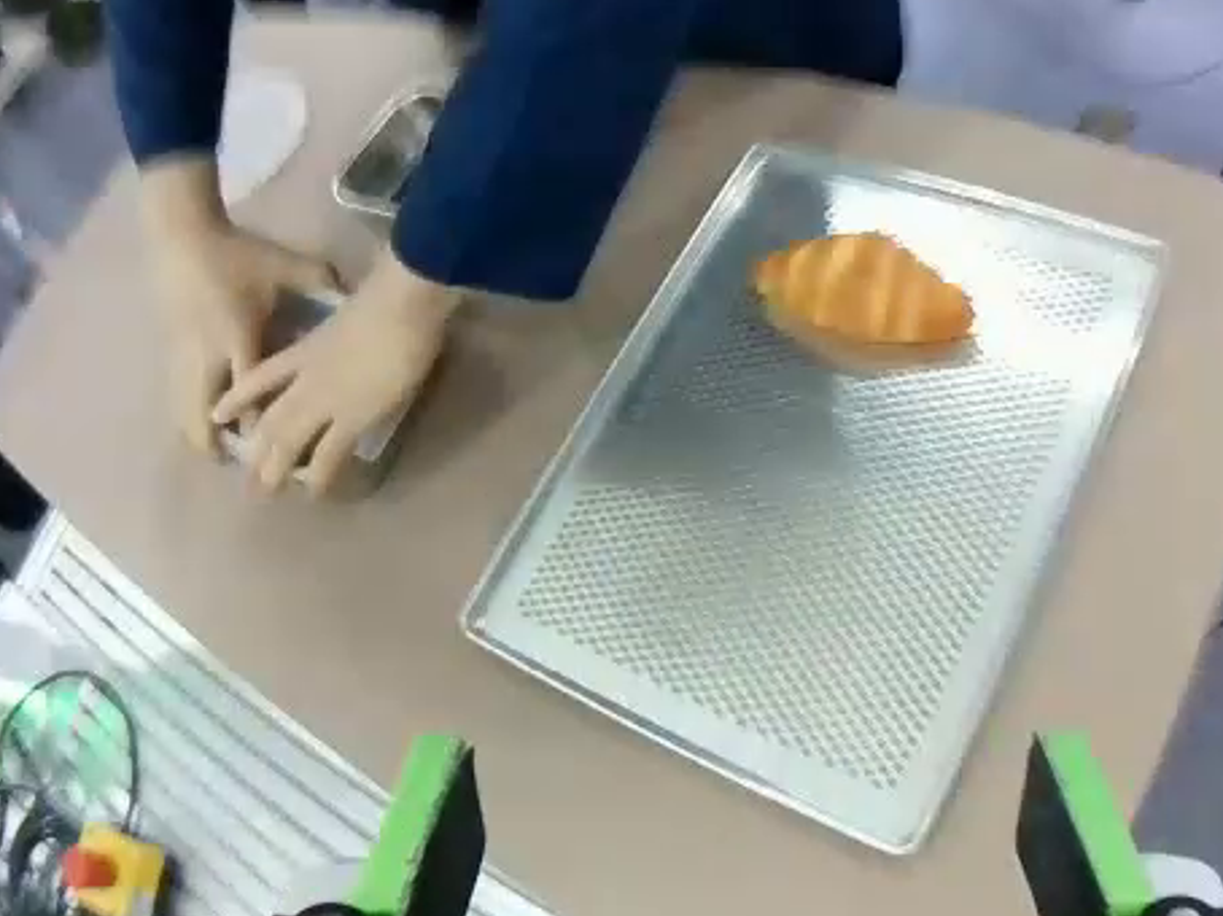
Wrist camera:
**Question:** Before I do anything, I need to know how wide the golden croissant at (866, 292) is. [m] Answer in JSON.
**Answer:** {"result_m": 0.072}

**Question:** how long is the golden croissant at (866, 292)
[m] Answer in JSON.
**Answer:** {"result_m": 0.132}

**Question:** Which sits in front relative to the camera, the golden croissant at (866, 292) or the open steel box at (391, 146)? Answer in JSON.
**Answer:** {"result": "golden croissant"}

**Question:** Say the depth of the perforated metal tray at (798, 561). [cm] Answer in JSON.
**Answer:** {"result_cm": 56.0}

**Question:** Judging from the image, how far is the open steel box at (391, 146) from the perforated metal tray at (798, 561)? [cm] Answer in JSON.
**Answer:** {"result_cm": 51.2}

